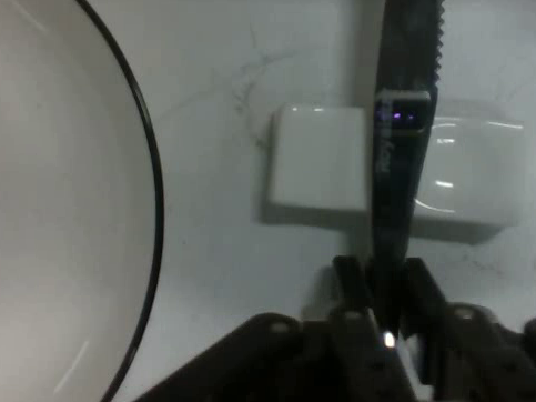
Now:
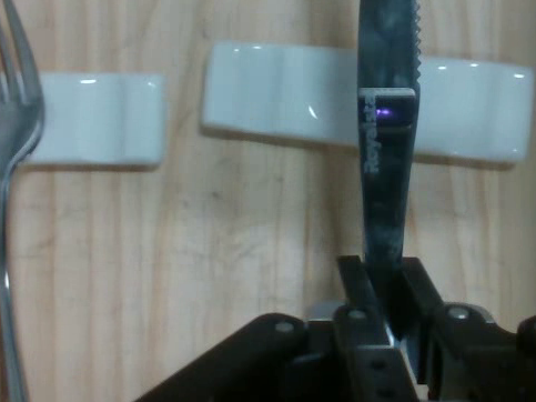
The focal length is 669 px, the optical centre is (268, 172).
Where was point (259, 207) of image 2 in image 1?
out of view
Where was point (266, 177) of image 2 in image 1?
out of view
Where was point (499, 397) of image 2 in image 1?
on the gripper
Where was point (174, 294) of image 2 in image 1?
out of view
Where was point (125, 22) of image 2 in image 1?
out of view
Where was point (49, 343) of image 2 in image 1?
out of view
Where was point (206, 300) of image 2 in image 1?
out of view
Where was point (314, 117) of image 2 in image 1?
out of view
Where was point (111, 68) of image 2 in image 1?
out of view
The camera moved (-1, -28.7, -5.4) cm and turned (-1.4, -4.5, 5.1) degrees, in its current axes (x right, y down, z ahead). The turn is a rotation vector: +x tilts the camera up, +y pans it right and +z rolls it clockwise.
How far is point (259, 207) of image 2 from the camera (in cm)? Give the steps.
In image 1: out of view, so can't triangulate
Depth by eye ~ 26.1 cm
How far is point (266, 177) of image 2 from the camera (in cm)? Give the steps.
In image 1: out of view, so can't triangulate
Depth by eye ~ 26.1 cm
